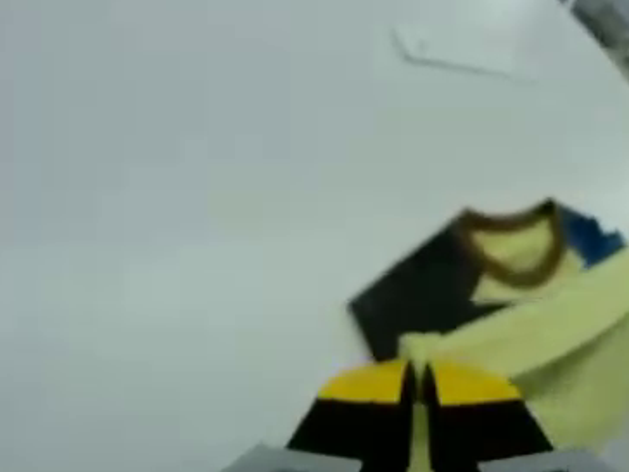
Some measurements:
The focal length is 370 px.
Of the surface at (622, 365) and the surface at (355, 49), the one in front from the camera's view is the surface at (622, 365).
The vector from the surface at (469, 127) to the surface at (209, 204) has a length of 265 mm.
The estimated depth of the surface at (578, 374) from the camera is 228 mm.
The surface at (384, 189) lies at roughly 280 mm from the camera.
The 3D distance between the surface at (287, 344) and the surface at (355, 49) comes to 303 mm.
